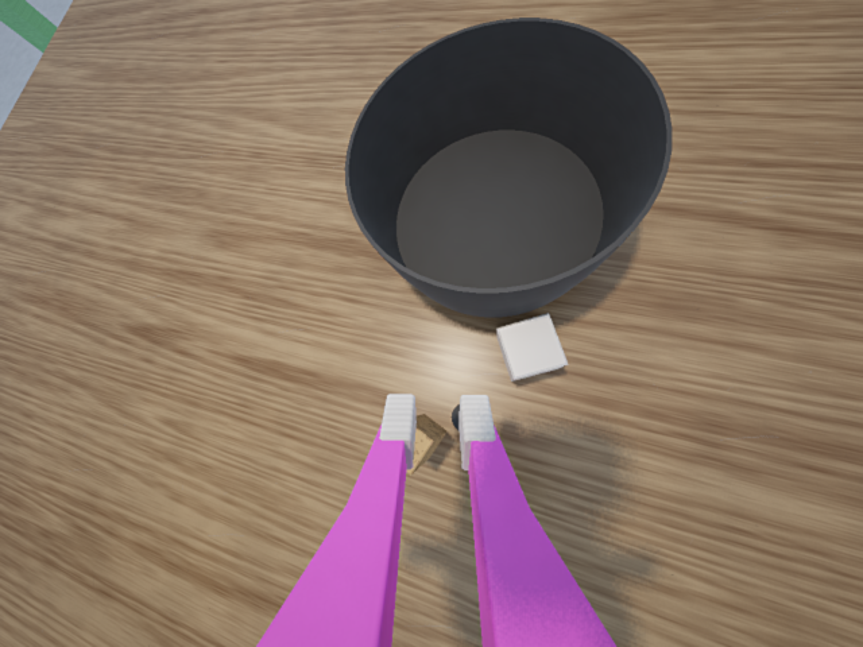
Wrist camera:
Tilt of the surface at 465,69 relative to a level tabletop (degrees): 87 degrees
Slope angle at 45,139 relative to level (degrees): 0 degrees
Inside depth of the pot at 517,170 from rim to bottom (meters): 0.071m
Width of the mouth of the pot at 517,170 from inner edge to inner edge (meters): 0.163m
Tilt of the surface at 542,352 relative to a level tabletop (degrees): 0 degrees
